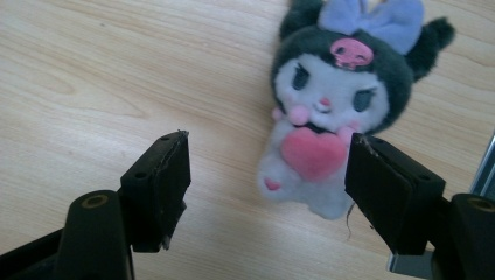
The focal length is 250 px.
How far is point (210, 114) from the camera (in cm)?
16.6
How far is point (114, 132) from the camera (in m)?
0.17
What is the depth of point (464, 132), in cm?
17.2
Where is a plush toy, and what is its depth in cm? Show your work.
Location: (327, 123)
Endpoints: (273, 62), (391, 123)
Size in the image = √((391 - 273)² + (123 - 62)²) = 133 px
Physical size ≈ 6.7 cm
Distance = focal length · physical size / size in the image = 250 · 6.7 / 133 = 12.6 cm
